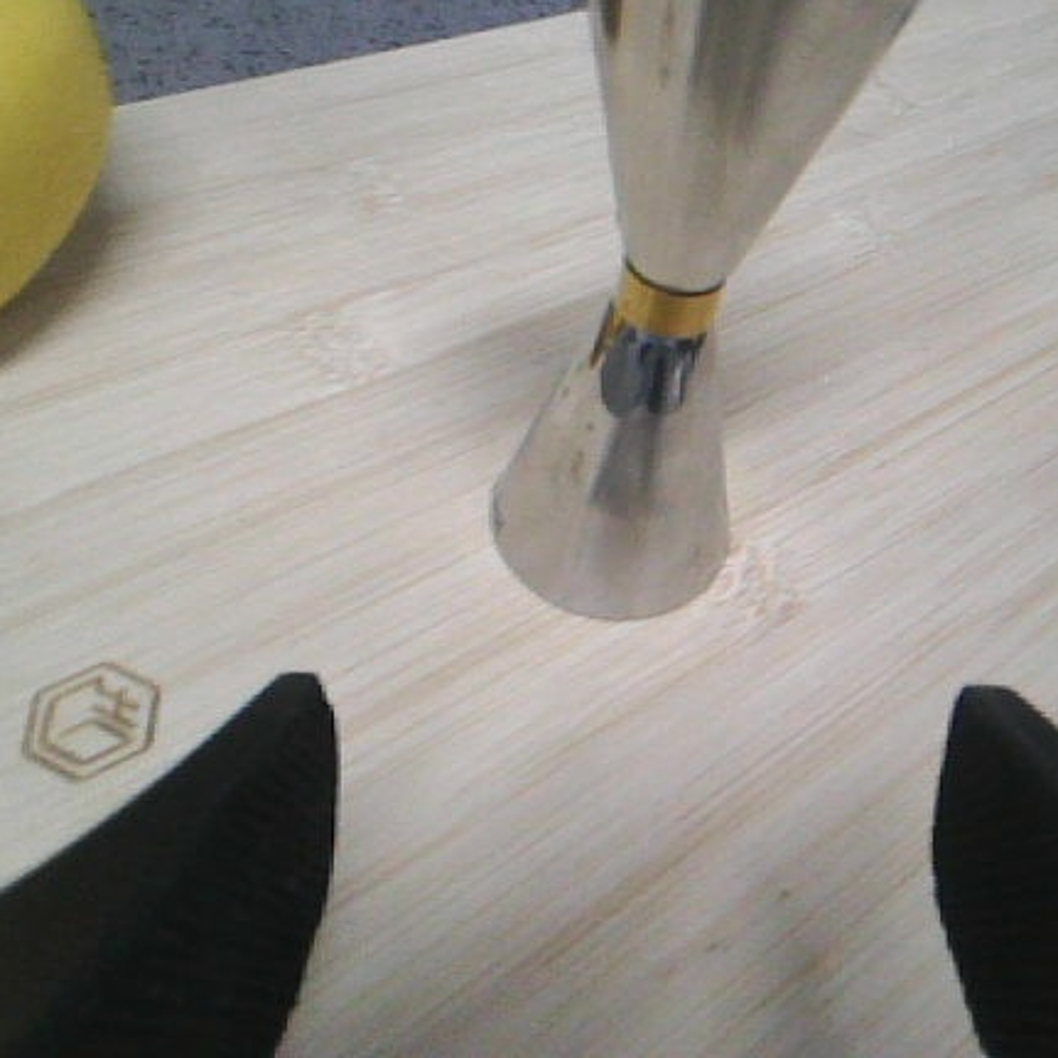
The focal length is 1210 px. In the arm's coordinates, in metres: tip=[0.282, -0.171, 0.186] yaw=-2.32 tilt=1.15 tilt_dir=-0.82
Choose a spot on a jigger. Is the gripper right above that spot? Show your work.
Jigger: at (749, 1)
Going straight down, the gripper lands at: (564, 982)
Offset right in the picture ≈ 0.001 m
Offset up in the picture ≈ 0.054 m
Picture right, in the arm's axes = (cos(yaw), sin(yaw)) = (cos(-2.32), sin(-2.32)) = (-0.681, -0.732)
Picture up, in the arm's axes = (-sin(yaw), cos(yaw)) = (0.732, -0.681)
Move = offset right * picture right + offset up * picture up = 0.001 * (-0.681, -0.732) + 0.054 * (0.732, -0.681) = (0.039, -0.038) m
Target = tip + move = (0.282, -0.171) + (0.039, -0.038) = (0.321, -0.209) m
Distance to move = sqrt(0.039^2 + (-0.038)^2) = 0.054 m
Lined up (within 0.02 m)? 0.054 >= 0.02, so no
